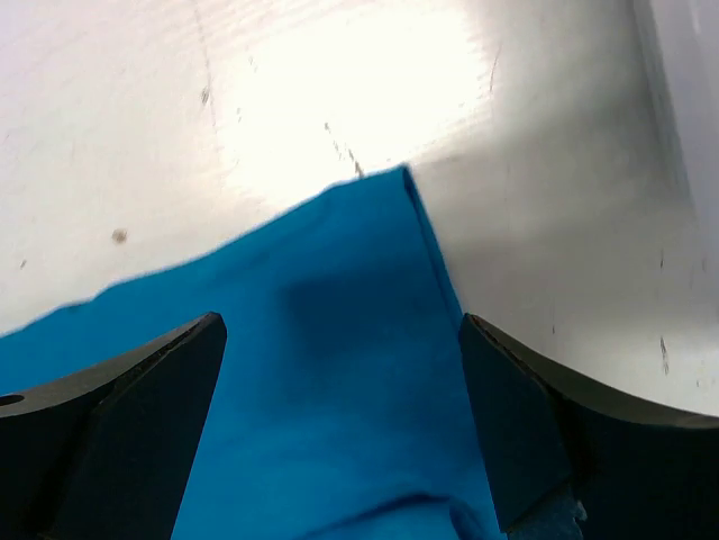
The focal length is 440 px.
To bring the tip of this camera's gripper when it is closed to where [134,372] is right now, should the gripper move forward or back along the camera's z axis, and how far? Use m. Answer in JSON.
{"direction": "back", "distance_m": 0.057}

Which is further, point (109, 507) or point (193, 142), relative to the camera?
point (193, 142)

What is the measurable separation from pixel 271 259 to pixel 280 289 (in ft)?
0.04

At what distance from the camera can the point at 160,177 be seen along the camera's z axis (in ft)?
0.59

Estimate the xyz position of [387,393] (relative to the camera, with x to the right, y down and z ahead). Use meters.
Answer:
(0.012, 0.050, 0.188)

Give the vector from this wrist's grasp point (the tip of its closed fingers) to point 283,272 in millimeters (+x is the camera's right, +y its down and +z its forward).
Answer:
(-25, -18, 32)

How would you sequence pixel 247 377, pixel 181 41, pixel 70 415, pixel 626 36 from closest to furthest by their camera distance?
pixel 70 415 → pixel 626 36 → pixel 181 41 → pixel 247 377

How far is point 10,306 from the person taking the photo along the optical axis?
0.693ft

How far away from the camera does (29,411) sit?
0.07 meters

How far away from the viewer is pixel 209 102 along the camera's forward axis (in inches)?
6.65

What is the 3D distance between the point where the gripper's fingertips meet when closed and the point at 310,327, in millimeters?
40

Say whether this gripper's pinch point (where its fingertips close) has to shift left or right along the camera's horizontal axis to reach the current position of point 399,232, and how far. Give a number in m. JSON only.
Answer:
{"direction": "right", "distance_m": 0.021}

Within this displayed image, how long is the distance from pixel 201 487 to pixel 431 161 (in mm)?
191

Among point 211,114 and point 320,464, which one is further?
point 320,464

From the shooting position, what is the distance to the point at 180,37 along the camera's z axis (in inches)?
6.47

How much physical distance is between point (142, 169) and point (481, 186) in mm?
136

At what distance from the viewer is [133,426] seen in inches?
3.55

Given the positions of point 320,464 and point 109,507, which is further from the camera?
point 320,464

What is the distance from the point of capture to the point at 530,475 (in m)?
0.09

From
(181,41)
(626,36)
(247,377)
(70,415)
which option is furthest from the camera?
(247,377)

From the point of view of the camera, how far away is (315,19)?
155 mm

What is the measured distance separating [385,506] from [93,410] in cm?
16.3

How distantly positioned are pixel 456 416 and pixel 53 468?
15.1cm

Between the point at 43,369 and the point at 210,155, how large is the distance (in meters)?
0.14

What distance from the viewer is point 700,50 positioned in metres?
0.14

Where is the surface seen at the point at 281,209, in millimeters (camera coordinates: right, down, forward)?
(-31, -27, 175)

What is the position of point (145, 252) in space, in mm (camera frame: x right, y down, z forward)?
(-94, -11, 191)
